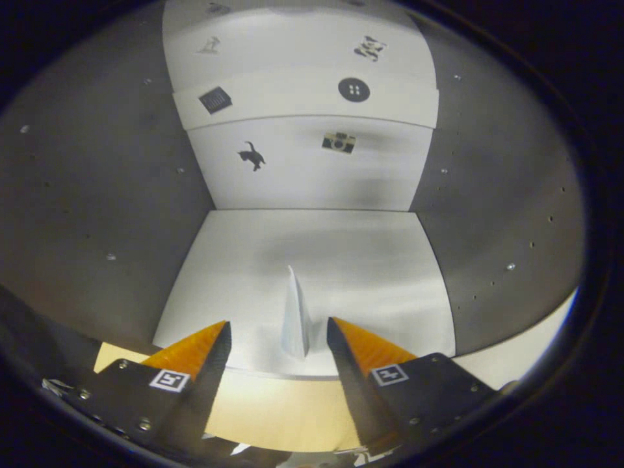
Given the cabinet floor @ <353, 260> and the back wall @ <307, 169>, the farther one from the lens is the back wall.
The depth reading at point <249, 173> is 30.2 cm.
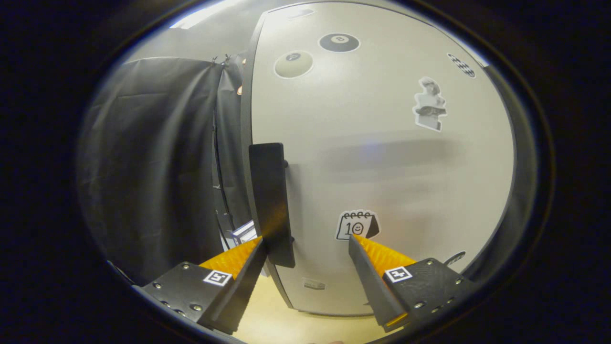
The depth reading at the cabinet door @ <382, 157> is 11.5 cm.
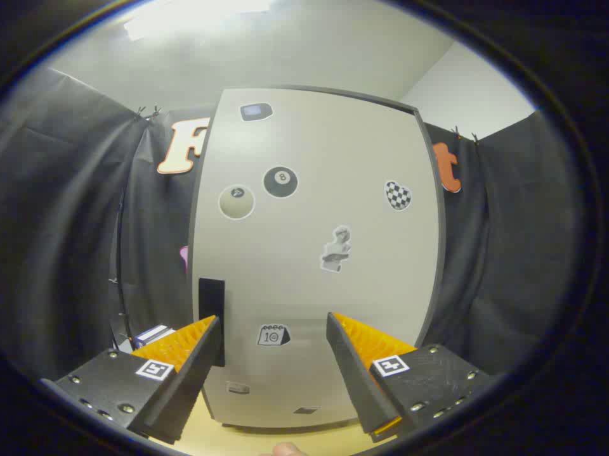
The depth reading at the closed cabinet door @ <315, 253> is 26.0 cm.
